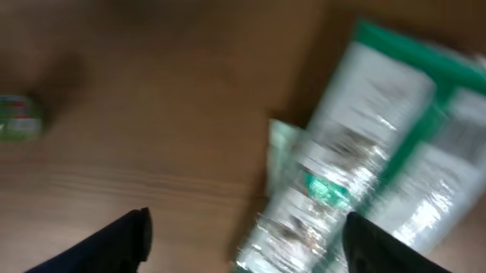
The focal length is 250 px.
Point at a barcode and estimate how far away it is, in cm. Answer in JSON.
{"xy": [459, 140], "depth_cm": 18.5}
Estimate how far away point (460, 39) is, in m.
0.233
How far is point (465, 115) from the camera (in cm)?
18.2
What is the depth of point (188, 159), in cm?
31.2
